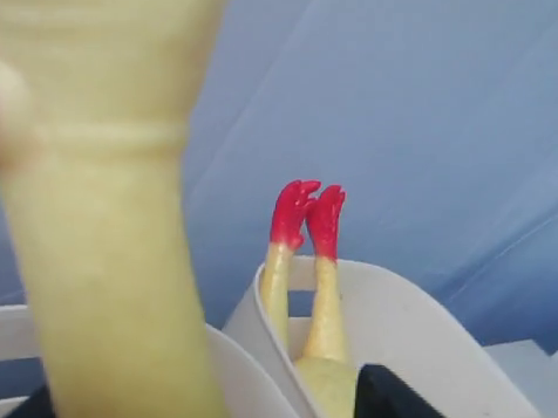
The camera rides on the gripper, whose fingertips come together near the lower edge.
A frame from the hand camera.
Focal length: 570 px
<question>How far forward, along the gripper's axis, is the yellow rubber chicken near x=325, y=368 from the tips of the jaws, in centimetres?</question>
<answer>16.6</answer>
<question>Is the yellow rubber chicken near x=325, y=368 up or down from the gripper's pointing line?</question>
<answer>down</answer>
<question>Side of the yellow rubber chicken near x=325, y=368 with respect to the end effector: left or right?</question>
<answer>right</answer>
